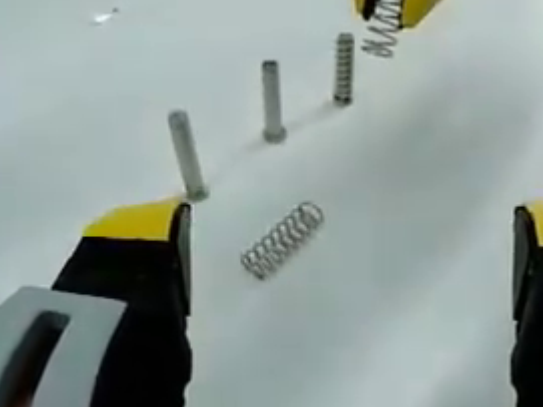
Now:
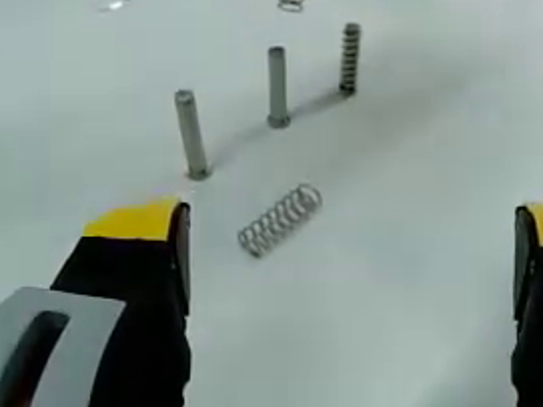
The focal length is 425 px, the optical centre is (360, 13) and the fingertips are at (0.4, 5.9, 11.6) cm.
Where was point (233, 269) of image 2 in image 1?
[237, 291]
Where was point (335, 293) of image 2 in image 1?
[341, 312]
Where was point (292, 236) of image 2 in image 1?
[295, 255]
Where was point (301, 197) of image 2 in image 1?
[303, 215]
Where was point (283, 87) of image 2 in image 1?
[278, 101]
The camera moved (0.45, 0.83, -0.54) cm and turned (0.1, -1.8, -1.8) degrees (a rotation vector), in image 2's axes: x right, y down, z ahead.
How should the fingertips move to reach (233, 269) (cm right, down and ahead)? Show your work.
Match in image 1: (237, 291)
Lens distortion: too large to triangulate
Estimated depth ≈ 17.7 cm
Right of the camera ≈ -6.3 cm
Down from the camera ≈ 12.8 cm
Offset = (right, down, depth) - fingertips = (-6.3, 12.8, 17.7) - (0.4, 5.9, 11.6) = (-6.7, 6.9, 6.1) cm
Would closing now pinch that exact spot? no
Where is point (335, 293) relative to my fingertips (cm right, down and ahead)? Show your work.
Match in image 1: (341, 312)
Lens distortion: too large to triangulate
Estimated depth ≈ 17.1 cm
Right of the camera ≈ -1.2 cm
Down from the camera ≈ 13.4 cm
Offset = (right, down, depth) - fingertips = (-1.2, 13.4, 17.1) - (0.4, 5.9, 11.6) = (-1.6, 7.5, 5.5) cm
Would closing now pinch that exact spot? no
